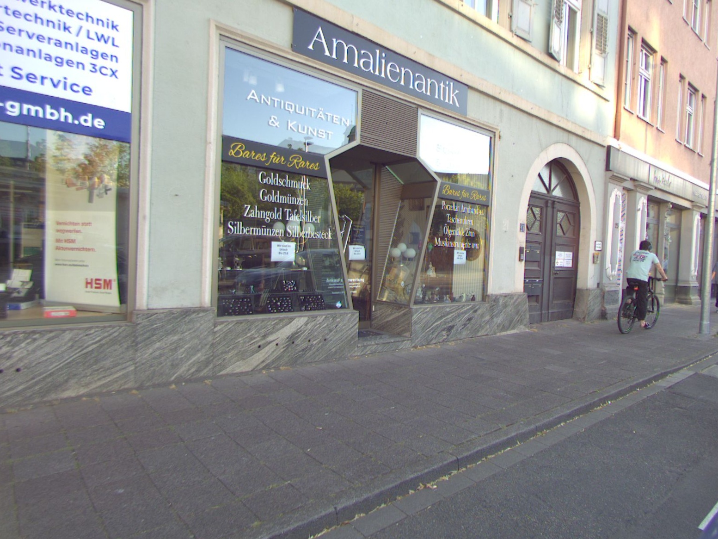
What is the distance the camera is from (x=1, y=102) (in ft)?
11.8

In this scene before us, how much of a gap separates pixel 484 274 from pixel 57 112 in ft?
20.0

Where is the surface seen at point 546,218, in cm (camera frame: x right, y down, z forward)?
(379, -99, 907)

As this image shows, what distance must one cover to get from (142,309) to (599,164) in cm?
954

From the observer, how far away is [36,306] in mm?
4439

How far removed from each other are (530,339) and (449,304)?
5.10ft

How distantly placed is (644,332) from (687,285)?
8.10 m

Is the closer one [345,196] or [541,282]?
[541,282]

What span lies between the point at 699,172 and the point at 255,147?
15.5 m

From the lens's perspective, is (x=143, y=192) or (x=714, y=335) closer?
(x=143, y=192)

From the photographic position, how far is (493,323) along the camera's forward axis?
24.7 feet

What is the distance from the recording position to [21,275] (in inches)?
182

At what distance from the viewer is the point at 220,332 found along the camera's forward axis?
4.64 m

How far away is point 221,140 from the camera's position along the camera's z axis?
15.2ft

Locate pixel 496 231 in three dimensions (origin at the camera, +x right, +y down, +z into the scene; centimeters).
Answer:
(232, -62, 762)

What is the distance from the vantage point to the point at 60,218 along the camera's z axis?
3.85m

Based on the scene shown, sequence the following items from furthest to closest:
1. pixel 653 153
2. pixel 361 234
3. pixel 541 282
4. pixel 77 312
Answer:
pixel 653 153, pixel 541 282, pixel 361 234, pixel 77 312

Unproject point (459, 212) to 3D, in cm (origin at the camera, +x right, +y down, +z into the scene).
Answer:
(178, -97, 802)

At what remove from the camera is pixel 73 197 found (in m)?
4.34

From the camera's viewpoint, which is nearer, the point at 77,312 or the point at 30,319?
the point at 30,319

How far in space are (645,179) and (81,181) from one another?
12.0 metres

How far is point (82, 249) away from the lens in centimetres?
439

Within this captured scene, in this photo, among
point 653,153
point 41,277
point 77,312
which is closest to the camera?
point 77,312
